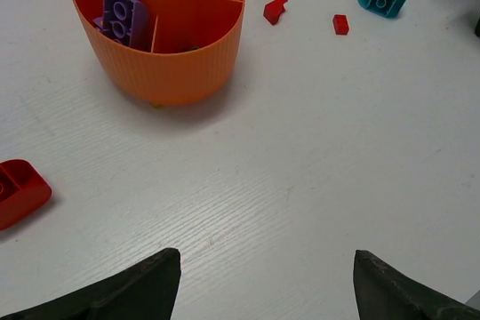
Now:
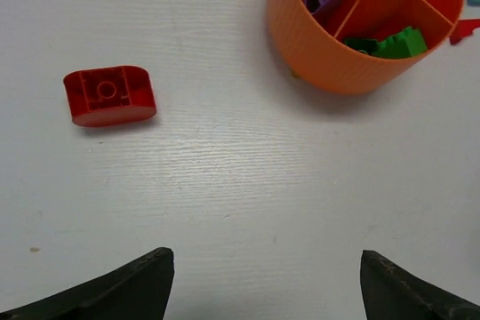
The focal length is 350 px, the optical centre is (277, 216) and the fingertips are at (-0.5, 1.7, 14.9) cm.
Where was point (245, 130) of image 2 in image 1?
[139, 169]
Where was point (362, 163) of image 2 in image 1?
[251, 144]
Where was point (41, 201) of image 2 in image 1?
out of view
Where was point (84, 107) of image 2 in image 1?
out of view
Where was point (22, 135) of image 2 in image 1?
out of view
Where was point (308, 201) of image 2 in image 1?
[223, 196]
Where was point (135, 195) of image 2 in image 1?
[68, 267]
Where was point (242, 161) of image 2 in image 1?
[149, 194]
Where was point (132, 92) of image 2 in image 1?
[22, 184]
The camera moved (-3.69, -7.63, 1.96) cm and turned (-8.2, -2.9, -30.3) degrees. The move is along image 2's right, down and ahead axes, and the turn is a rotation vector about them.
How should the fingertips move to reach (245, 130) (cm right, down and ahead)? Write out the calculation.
In image 1: (139, 169)
Lens distortion: small
Corrected for the turn = (139, 169) rotated by (8.2, 2.9, 30.3) degrees = (209, 59)
Shift in y = 59 - 130 = -71 px
Pixels from centre = 59 - 216 = -157 px
Depth = (focal length * move down - pixels from centre * move ahead) / shift = (350 * (-7.63) - (-157) * 1.96) / (-71) = (-2670.5 - (-307.72)) / (-71) = -2362.78 / (-71) = 33.3 cm
Right of the camera = (x - centre x) * depth / focal length = (245 - 277) * 33.3 / 350 = -3.0 cm
Down from the camera = (y - centre y) * depth / focal length = (130 - 216) * 33.3 / 350 = -8.2 cm
Offset = (right, down, depth) - fingertips = (-3.0, -8.2, 33.3) - (-0.5, 1.7, 14.9) = (-2.5, -9.9, 18.4) cm
Between the fingers? no
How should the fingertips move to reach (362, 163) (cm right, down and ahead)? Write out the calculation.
In image 1: (251, 144)
Lens distortion: small
Corrected for the turn = (251, 144) rotated by (8.2, 2.9, 30.3) degrees = (322, 93)
Shift in y = 93 - 163 = -70 px
Pixels from centre = 93 - 216 = -123 px
Depth = (focal length * move down - pixels from centre * move ahead) / shift = (350 * (-7.63) - (-123) * 1.96) / (-70) = (-2670.5 - (-241.08)) / (-70) = -2429.42 / (-70) = 34.7 cm
Right of the camera = (x - centre x) * depth / focal length = (362 - 277) * 34.7 / 350 = 8.4 cm
Down from the camera = (y - centre y) * depth / focal length = (163 - 216) * 34.7 / 350 = -5.3 cm
Offset = (right, down, depth) - fingertips = (8.4, -5.3, 34.7) - (-0.5, 1.7, 14.9) = (8.9, -7.0, 19.8) cm
Between the fingers? no
